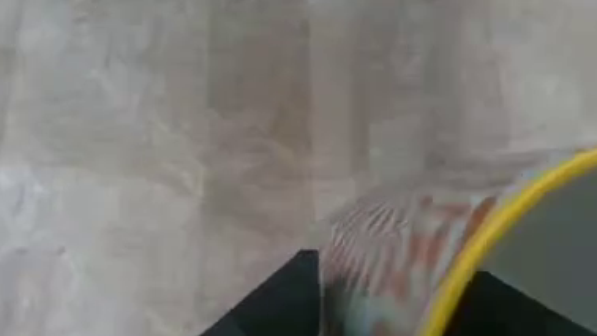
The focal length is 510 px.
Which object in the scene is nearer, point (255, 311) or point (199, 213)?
point (255, 311)

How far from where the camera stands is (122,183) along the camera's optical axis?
0.211m

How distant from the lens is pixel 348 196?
0.658 feet

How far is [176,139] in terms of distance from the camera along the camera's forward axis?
0.708ft

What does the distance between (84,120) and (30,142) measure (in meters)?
0.024

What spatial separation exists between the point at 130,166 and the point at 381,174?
0.337 ft

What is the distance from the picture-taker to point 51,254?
7.99 inches

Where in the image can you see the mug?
[392,281]

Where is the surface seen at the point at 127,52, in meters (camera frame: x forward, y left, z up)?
(0.233, 0.076, 0.051)

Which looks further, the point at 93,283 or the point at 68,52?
the point at 68,52

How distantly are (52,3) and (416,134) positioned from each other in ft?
0.590

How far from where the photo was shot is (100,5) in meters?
0.244

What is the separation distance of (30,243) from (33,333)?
3.5 centimetres

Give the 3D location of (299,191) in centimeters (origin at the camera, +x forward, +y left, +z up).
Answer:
(20.3, -0.1, -1.0)

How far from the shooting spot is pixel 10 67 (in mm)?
236

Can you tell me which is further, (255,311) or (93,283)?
(93,283)

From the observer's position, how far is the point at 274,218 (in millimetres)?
200

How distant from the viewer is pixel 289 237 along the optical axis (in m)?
0.197
